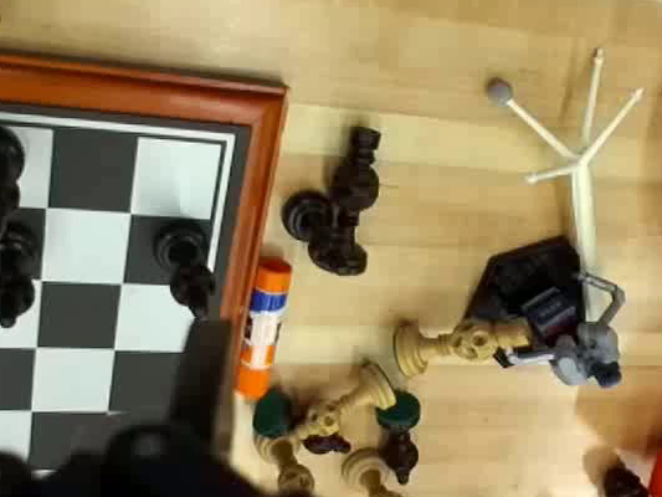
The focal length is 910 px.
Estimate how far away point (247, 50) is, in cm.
44.9
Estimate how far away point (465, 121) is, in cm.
50.2
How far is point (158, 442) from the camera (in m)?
0.114
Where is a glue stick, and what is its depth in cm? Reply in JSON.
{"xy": [272, 282], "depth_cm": 49.3}
